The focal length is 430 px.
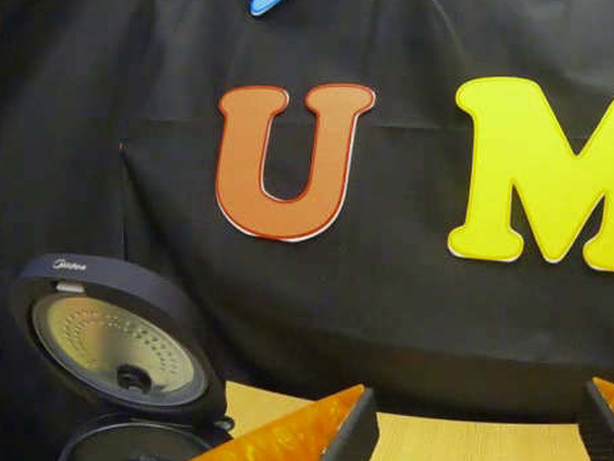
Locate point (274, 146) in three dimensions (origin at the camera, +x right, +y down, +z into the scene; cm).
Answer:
(-6.5, -16.3, 73.2)

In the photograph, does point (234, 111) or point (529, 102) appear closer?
point (529, 102)

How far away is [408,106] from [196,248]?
1.645 feet

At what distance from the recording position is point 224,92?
0.80 meters

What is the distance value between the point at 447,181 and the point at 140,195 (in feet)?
2.22

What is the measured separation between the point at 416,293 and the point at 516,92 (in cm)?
35.6

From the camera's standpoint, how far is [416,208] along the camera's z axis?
0.59m

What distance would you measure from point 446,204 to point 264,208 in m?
0.32

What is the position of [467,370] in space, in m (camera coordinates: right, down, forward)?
(0.230, 0.250, 0.576)

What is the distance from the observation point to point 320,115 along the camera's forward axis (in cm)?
67.9

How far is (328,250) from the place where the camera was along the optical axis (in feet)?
2.20

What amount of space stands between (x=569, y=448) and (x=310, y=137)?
0.71 meters

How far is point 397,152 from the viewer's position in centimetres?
59.8

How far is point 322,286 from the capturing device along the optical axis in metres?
0.68

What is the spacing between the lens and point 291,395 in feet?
2.55

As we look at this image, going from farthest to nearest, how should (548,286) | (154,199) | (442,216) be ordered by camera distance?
(154,199) > (442,216) > (548,286)

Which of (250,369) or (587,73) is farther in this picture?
(250,369)

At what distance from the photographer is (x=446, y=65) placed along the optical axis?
20.93 inches

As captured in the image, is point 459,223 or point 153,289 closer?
point 153,289

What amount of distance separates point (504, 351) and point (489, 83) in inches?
17.34

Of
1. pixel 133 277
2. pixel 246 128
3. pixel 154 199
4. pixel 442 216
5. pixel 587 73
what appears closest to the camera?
pixel 133 277

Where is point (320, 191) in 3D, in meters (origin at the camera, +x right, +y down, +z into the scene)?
(0.020, -0.070, 0.678)

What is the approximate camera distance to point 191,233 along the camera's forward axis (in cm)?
82.2
